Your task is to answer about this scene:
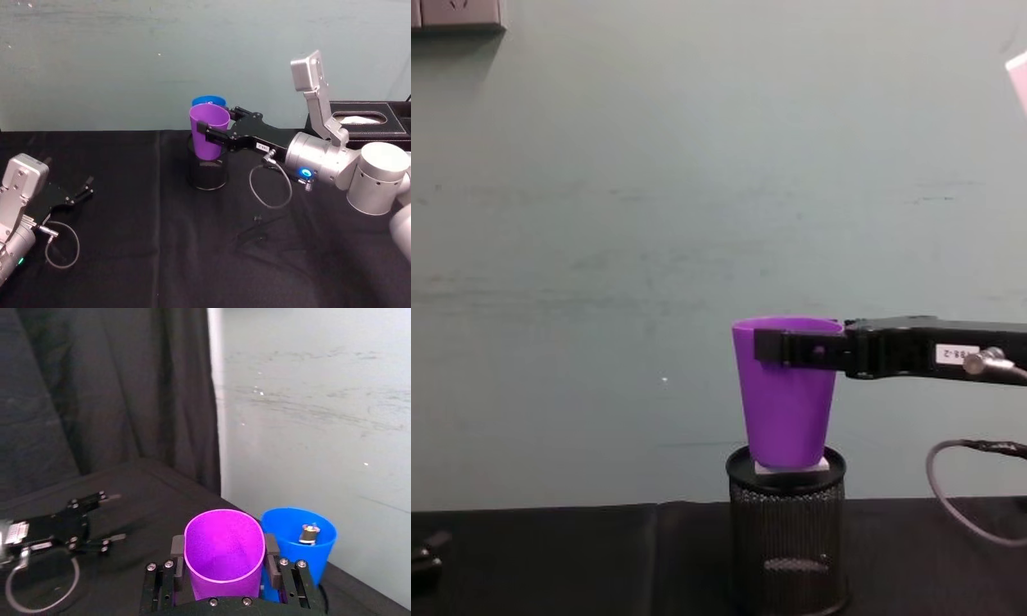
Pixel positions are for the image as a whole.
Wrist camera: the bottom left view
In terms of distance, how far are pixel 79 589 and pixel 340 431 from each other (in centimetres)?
63.5

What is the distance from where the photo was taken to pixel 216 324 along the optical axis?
80.4cm

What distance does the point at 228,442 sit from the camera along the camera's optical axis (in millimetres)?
978

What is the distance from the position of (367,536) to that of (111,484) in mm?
698

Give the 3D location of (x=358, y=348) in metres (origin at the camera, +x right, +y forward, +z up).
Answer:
(0.321, 0.523, 0.239)

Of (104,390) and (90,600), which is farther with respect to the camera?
(104,390)

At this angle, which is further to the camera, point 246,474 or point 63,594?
point 246,474

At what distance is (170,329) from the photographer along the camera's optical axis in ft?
2.519

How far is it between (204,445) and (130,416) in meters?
0.285

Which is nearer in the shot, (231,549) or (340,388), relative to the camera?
(231,549)

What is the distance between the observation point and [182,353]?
0.806 metres

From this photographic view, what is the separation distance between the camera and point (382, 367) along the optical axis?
1.643 ft

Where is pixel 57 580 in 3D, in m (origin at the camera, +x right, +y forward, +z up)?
(-0.246, 0.418, -0.197)

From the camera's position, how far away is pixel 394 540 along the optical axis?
23.50 inches

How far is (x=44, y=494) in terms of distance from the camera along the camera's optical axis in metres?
0.697

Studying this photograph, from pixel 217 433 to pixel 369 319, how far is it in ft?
1.807

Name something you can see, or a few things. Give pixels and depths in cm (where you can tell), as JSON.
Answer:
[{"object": "blue cup", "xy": [302, 542]}, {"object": "purple cup", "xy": [224, 555], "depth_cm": 17.7}]

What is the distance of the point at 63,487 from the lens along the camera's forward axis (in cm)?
72.2
